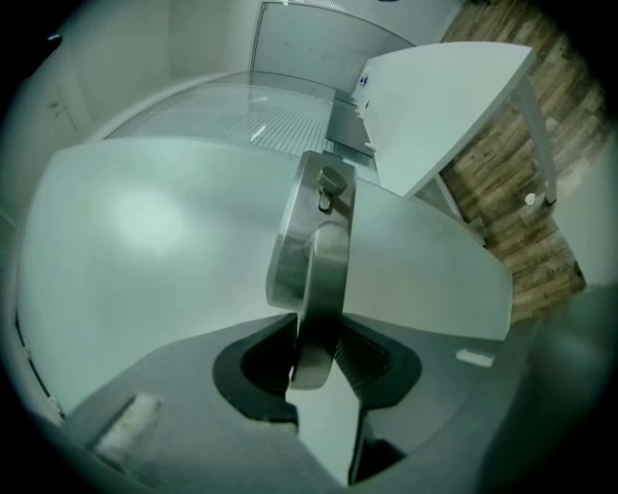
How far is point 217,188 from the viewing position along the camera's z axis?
0.319 m

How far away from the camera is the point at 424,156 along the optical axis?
29.5 cm

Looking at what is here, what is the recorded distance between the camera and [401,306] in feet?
1.032

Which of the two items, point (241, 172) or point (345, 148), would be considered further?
point (345, 148)

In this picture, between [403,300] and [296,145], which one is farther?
[296,145]

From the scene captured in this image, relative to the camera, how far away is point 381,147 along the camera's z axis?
0.523 metres

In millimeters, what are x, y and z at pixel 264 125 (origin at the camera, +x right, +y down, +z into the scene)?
(-200, -516, 513)

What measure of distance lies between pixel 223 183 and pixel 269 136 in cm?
31.5

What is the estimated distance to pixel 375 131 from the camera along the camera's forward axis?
599mm

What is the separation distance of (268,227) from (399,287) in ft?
1.167

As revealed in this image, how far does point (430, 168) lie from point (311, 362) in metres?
0.448

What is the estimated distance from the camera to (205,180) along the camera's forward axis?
0.317 metres

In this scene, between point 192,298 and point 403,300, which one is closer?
point 192,298

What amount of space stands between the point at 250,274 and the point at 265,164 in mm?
332

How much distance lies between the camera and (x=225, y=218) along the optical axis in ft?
0.978

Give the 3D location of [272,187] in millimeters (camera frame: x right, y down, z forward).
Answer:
(-100, -153, 368)

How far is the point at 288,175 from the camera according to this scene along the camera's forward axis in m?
0.407
